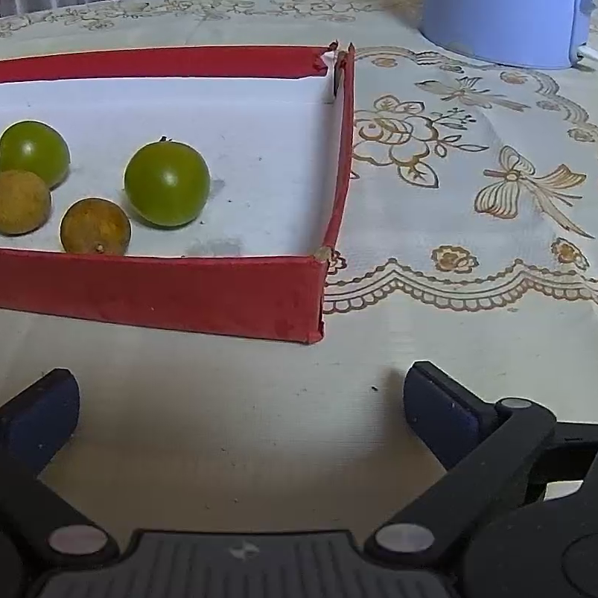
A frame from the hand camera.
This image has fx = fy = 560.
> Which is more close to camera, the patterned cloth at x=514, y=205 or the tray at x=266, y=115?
the patterned cloth
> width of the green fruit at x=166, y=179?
approx. 1.4 inches
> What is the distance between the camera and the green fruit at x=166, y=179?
approx. 8.5 inches
